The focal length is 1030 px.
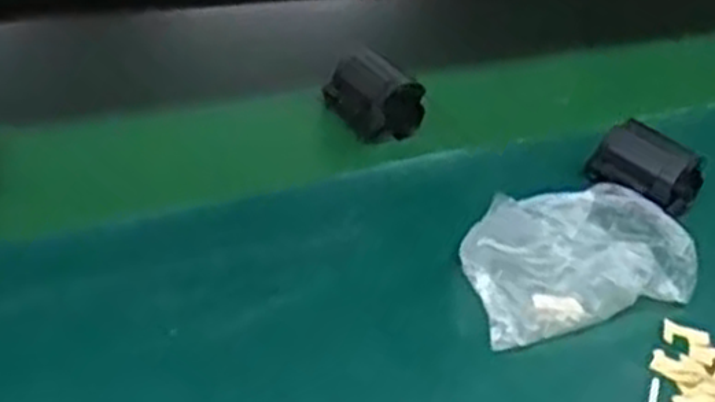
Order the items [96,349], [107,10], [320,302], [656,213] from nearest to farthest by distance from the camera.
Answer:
[96,349]
[320,302]
[656,213]
[107,10]

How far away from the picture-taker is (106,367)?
517 mm

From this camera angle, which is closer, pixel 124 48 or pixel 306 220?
pixel 306 220

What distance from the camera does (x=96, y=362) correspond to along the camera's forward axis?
51.7 centimetres

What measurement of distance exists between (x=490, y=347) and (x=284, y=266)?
0.419 ft

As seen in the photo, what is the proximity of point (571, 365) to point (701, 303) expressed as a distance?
116 mm

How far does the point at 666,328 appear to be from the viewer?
60.9 centimetres

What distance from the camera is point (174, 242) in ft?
1.917

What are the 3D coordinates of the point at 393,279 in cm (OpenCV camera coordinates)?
(2.1, 4.7, 61.2)

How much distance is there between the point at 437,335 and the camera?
0.582 meters

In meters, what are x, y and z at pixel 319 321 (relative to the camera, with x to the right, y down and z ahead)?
(-0.022, 0.068, 0.577)

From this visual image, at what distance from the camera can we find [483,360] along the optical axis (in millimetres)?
571

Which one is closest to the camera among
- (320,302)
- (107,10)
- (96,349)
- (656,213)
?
(96,349)

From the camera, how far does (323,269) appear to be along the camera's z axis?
60.7cm

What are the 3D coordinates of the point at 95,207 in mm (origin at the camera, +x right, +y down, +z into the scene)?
(-157, 4, 623)

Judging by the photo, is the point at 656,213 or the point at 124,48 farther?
the point at 124,48

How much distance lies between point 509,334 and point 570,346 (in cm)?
3.7

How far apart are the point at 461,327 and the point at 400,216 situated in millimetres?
102

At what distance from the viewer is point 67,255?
1.798 ft

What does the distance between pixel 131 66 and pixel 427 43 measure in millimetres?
423

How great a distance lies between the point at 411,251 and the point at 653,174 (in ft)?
0.611

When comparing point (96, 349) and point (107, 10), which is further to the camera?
point (107, 10)

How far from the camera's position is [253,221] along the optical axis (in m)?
0.622
